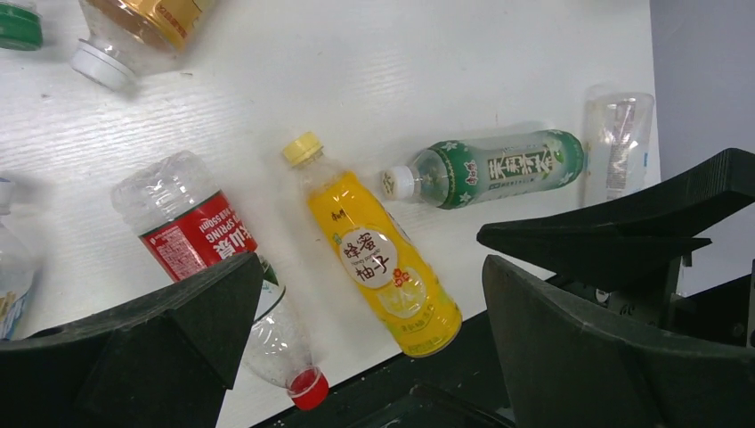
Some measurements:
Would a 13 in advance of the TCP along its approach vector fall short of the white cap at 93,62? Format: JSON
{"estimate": false}
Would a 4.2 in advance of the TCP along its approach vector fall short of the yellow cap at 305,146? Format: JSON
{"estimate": true}
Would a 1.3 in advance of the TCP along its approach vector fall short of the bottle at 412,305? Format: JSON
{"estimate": true}
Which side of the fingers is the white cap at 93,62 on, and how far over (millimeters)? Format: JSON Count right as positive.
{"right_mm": -173}
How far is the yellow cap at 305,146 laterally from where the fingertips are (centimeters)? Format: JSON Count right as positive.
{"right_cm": -5.8}
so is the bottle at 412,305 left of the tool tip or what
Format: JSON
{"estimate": false}
